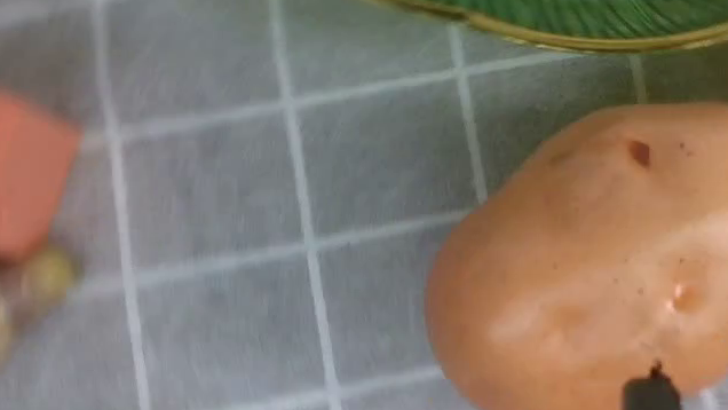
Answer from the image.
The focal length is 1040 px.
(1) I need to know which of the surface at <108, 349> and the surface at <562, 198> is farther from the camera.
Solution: The surface at <108, 349>.
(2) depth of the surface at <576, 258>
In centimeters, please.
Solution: About 21.4 cm.
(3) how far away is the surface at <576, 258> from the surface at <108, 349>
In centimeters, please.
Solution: About 13.8 cm.
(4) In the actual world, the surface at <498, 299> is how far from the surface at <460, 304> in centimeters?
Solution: About 1.1 cm.
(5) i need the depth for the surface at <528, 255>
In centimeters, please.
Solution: About 21.8 cm.
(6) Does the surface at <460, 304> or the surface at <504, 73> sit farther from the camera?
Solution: The surface at <504, 73>.
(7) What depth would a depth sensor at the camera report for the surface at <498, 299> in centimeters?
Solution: About 21.9 cm.
